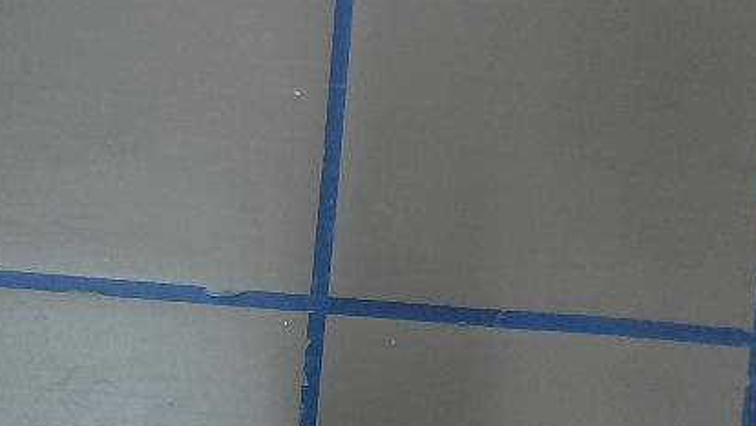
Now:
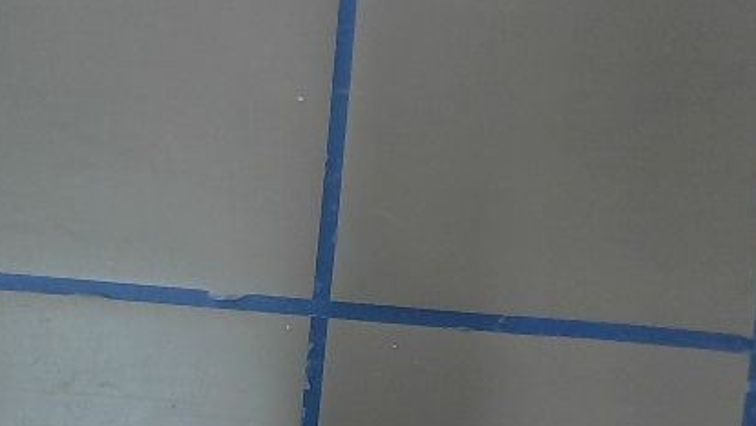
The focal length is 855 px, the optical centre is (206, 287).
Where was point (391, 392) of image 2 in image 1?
[390, 388]
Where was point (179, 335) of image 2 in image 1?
[177, 332]
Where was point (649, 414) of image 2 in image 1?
[649, 409]
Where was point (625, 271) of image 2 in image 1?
[624, 266]
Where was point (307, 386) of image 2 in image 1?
[305, 383]
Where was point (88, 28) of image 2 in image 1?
[83, 23]
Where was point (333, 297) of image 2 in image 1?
[331, 293]
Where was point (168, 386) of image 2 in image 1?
[166, 383]
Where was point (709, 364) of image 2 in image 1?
[709, 359]
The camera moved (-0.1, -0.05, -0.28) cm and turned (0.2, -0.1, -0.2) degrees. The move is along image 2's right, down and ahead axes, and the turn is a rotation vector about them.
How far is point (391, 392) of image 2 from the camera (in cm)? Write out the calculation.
Match in image 1: (390, 388)
Lens distortion: small
Without the rotation = (390, 388) rotated by (-0.2, 0.1, 0.2) degrees = (391, 392)
Disparity in x = 391 - 391 = 0 px, too small to triangulate
Estimated depth ~ 47.5 cm
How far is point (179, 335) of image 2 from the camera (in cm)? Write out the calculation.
Match in image 1: (177, 332)
Lens distortion: small
Without the rotation = (177, 332) rotated by (-0.2, 0.1, 0.2) degrees = (178, 335)
Disparity in x = 178 - 179 = -1 px, too small to triangulate
Estimated depth ~ 48.2 cm
